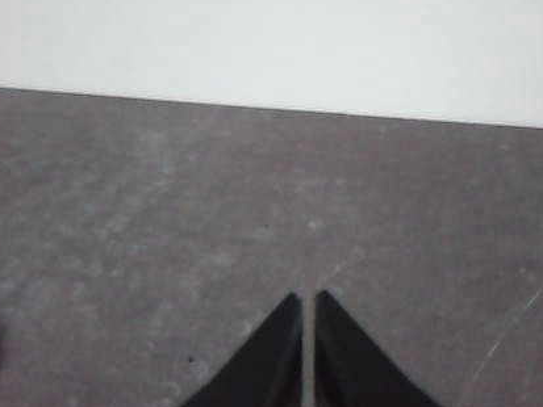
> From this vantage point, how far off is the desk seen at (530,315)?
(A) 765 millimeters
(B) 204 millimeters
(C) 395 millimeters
C
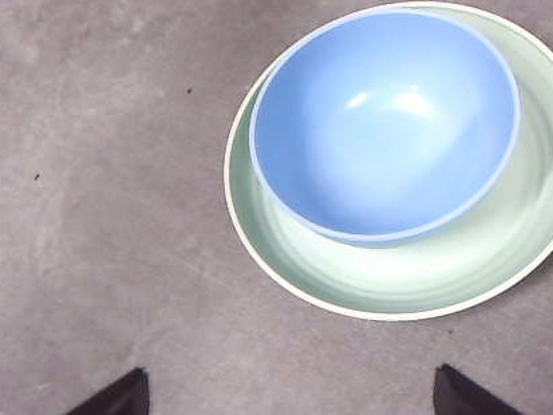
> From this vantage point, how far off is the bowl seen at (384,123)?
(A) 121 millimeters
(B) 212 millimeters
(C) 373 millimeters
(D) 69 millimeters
C
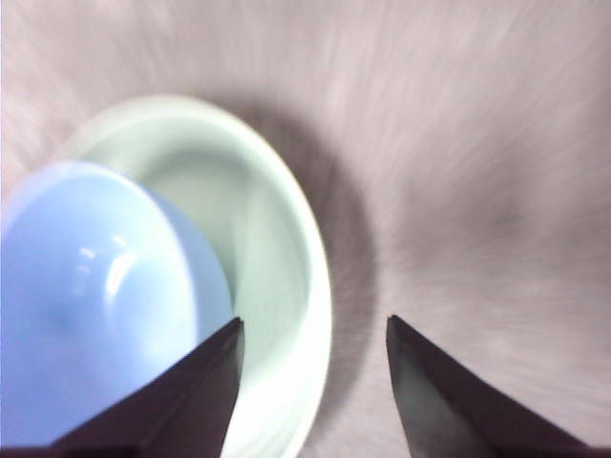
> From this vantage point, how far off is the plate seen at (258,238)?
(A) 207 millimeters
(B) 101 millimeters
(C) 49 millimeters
A
